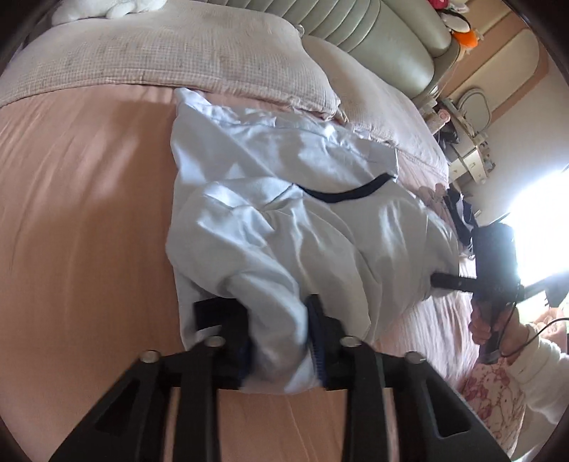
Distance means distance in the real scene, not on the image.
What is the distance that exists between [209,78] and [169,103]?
89 millimetres

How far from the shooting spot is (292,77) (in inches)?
10.02

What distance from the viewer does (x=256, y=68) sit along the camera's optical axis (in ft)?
0.750

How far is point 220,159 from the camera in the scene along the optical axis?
158 millimetres

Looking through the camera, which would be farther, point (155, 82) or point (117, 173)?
point (155, 82)

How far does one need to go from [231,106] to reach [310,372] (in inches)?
10.06

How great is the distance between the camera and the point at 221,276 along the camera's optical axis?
97 mm

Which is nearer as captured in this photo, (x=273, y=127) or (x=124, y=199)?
(x=124, y=199)

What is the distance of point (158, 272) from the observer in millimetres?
112

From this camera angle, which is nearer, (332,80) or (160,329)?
(160,329)

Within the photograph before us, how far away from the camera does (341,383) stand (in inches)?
2.53

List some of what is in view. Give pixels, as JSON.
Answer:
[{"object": "pale blue shirt", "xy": [292, 227]}, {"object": "beige pillows", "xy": [171, 46]}, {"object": "pink sheet", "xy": [78, 220]}]

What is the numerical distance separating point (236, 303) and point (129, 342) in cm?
6.4

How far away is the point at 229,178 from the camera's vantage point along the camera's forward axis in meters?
0.157

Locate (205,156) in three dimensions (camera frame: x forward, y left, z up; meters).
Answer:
(0.154, 0.059, 0.068)

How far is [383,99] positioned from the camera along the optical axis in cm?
49.4

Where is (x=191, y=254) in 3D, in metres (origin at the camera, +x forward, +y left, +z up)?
(0.102, 0.045, -0.005)

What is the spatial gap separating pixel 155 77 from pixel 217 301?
0.827ft
